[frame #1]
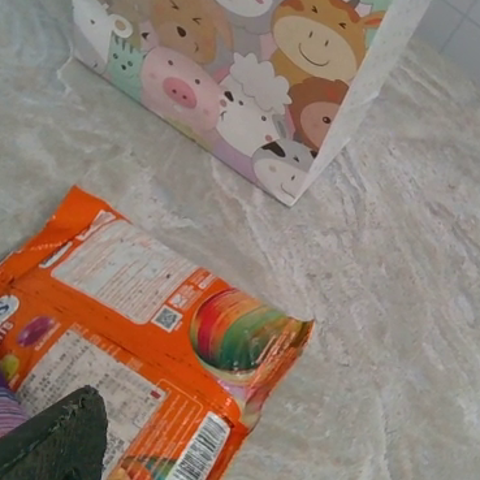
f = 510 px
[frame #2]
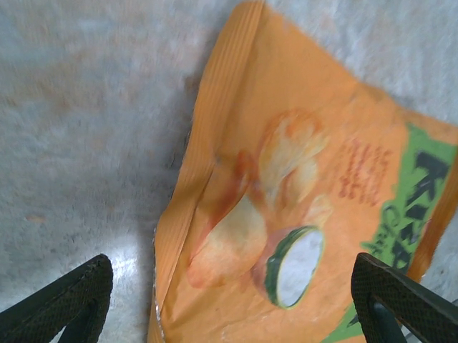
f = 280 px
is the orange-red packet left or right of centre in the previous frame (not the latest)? Left.
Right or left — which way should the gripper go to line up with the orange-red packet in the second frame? Right.
